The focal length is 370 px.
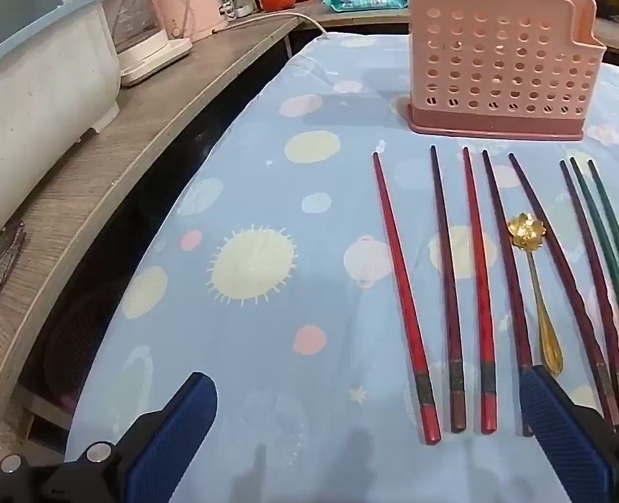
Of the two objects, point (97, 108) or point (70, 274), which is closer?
point (70, 274)

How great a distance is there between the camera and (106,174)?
1.057 ft

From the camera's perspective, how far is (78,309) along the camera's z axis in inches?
20.36

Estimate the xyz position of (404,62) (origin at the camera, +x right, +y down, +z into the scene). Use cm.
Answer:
(12.0, -25.8, 44.5)

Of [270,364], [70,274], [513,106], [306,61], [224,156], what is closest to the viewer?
[270,364]

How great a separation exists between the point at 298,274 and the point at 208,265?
73 millimetres

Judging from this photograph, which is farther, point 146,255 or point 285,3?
point 285,3

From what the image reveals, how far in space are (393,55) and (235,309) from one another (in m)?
0.42

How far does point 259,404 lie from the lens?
0.20 metres

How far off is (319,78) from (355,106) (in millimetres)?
104

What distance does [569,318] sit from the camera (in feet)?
0.60

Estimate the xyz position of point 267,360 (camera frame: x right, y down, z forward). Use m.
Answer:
(-0.026, 0.064, 0.214)

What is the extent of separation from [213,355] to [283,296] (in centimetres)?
6.0

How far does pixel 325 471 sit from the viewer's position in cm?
16.5

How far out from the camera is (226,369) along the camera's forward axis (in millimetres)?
215

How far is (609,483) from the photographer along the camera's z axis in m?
0.04

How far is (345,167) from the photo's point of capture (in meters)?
0.32

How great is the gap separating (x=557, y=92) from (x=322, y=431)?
1.102 ft

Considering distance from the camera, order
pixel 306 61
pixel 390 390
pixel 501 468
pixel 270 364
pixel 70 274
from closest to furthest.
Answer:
pixel 501 468
pixel 390 390
pixel 270 364
pixel 70 274
pixel 306 61

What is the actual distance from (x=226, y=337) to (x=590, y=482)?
0.21 m

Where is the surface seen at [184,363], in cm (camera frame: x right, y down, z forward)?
(-8.3, 7.1, 22.4)

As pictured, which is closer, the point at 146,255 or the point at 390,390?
the point at 390,390

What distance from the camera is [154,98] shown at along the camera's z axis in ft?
1.44
